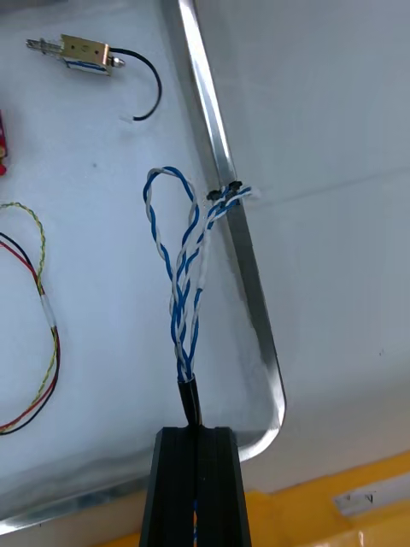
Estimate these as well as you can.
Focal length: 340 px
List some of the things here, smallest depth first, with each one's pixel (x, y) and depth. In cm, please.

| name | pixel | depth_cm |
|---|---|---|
| metal tray | [178, 19] | 22.1 |
| red black yellow wire | [48, 385] | 24.4 |

